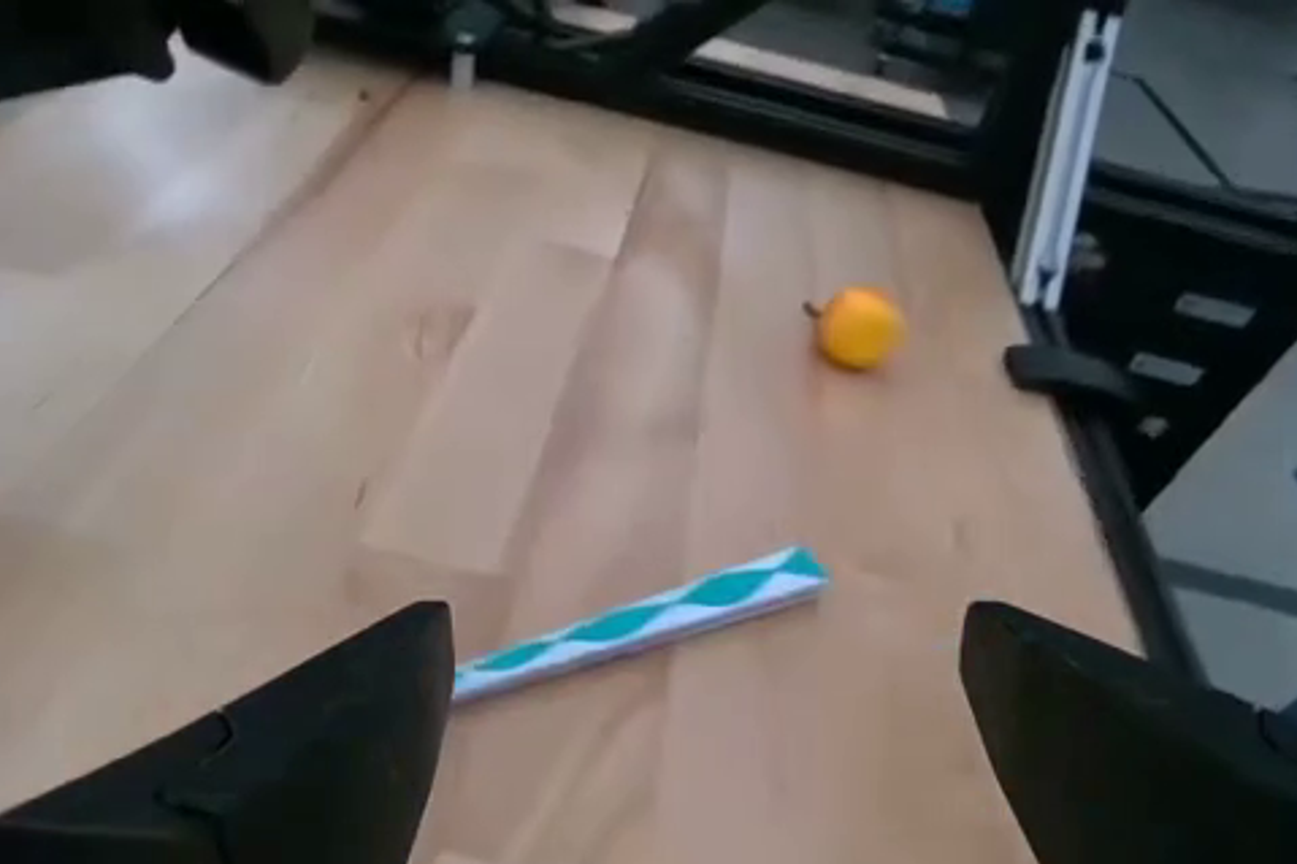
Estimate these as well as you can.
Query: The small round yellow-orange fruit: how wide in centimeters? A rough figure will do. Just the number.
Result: 3
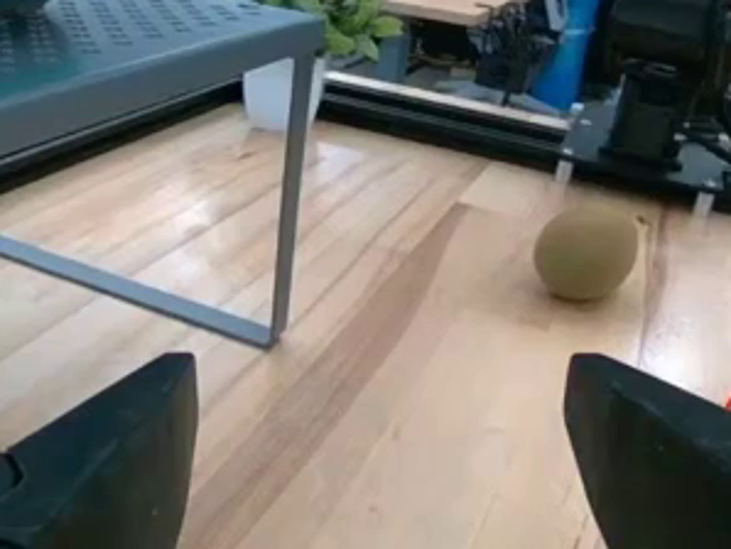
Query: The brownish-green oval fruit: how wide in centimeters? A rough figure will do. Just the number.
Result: 5
